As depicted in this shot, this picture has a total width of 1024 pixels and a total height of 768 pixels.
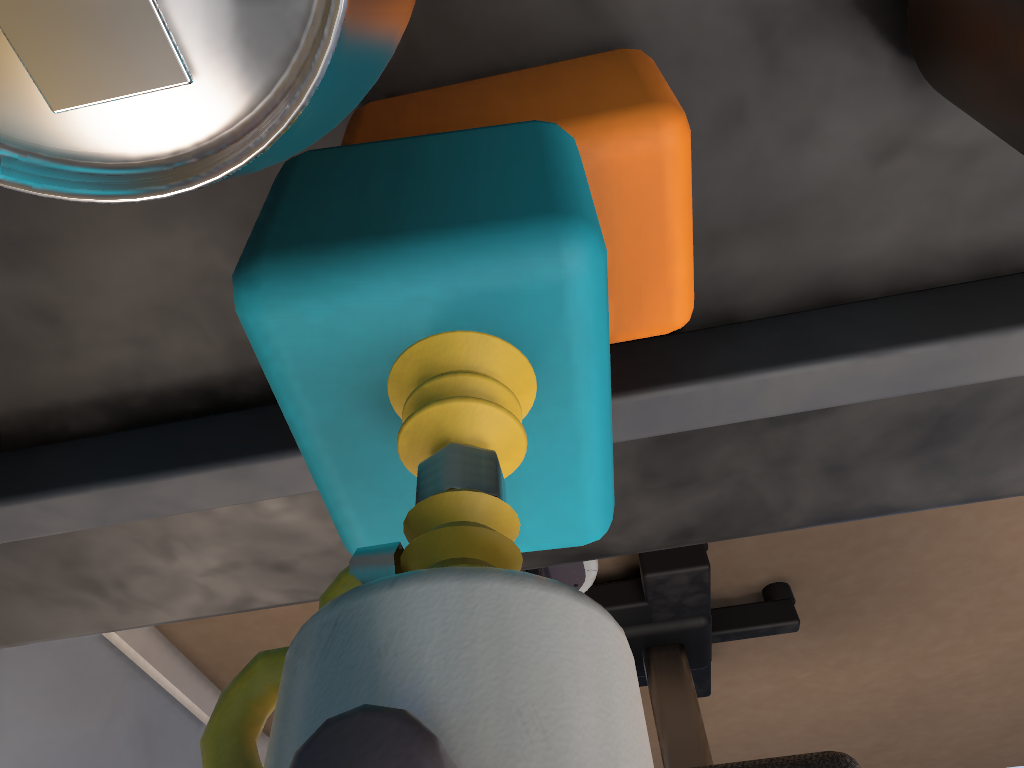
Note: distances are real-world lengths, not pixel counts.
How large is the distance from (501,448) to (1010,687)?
108.30 inches

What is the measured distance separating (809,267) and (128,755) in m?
1.899

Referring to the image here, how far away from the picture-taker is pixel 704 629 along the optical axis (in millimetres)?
1611

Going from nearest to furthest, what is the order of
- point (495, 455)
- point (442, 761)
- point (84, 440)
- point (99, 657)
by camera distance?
point (442, 761)
point (495, 455)
point (84, 440)
point (99, 657)

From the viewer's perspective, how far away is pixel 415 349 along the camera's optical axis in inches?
4.42

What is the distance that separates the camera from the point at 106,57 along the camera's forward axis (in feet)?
0.209

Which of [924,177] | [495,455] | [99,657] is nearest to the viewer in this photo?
[495,455]

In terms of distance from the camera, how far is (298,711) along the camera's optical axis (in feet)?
0.216

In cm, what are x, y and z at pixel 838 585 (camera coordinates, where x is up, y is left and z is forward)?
(-49.7, -80.5, 175.5)

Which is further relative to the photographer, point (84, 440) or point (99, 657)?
point (99, 657)

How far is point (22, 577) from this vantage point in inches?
12.44

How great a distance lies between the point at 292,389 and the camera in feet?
0.388

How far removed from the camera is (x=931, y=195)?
0.211m

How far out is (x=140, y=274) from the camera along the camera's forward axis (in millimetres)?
216

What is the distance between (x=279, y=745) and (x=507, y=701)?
0.022 metres

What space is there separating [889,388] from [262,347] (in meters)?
0.194

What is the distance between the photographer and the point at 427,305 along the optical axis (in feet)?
0.354

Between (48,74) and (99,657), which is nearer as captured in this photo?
(48,74)

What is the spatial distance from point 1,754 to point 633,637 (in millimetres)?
1250

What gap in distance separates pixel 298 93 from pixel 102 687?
187.4 centimetres

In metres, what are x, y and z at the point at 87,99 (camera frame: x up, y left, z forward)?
(0.026, 0.039, 0.066)

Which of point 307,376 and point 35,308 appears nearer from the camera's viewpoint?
point 307,376

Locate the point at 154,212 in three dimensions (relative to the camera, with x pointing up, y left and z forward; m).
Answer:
(0.049, 0.102, 0.203)
